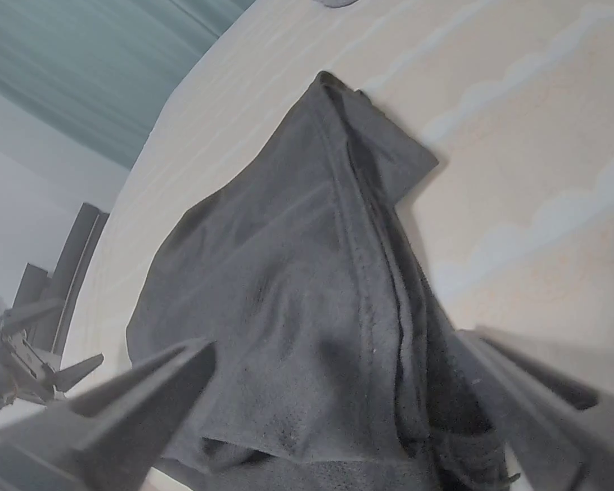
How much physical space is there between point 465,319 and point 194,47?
1898 millimetres

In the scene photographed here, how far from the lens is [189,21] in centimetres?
125.8

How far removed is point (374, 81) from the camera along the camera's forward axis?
0.610 ft

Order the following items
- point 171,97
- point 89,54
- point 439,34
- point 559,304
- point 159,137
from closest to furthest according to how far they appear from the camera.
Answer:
point 559,304
point 439,34
point 159,137
point 171,97
point 89,54

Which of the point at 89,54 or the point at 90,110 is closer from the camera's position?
the point at 89,54

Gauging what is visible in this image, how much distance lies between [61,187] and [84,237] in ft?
1.434

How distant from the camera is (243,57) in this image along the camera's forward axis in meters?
0.512

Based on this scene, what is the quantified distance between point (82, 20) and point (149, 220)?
5.679 ft

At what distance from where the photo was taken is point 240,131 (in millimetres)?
333

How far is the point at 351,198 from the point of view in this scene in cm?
13.6

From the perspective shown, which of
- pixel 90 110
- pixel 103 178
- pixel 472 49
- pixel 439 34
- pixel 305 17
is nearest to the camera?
pixel 472 49

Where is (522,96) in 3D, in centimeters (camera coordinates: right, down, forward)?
(10.1, -6.6, 10.4)

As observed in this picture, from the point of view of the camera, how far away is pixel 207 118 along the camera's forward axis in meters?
0.483

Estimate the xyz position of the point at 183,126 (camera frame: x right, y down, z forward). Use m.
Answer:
(-0.294, -0.269, 0.618)

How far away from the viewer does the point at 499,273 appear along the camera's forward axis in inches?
3.77

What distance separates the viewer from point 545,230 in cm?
8.7

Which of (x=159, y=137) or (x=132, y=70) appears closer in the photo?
(x=159, y=137)

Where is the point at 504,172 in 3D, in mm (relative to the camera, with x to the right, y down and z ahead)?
(83, -28, 104)

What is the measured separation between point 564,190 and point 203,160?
1.323 ft

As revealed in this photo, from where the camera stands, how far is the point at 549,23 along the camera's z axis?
0.097 metres

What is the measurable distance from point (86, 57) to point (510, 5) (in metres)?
2.210

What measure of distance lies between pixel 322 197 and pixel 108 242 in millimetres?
832

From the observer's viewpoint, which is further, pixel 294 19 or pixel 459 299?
pixel 294 19
